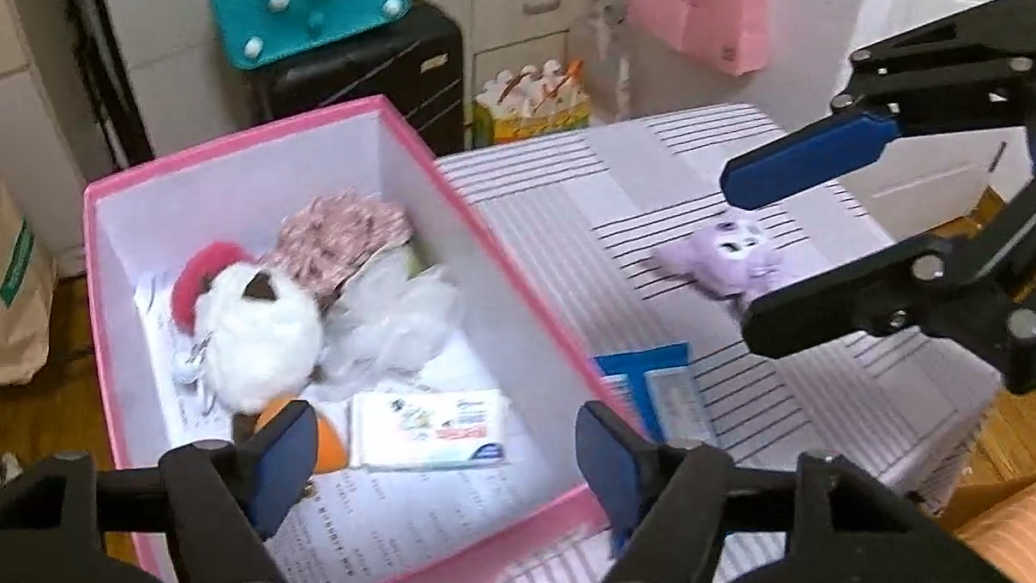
### If air were blown at the white plush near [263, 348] from the photo's middle outward, which way would the white plush be pushed, left or right?
left

### Swinging the camera to the left, is the white plush lost from view later or earlier than the middle of the current shot?
later

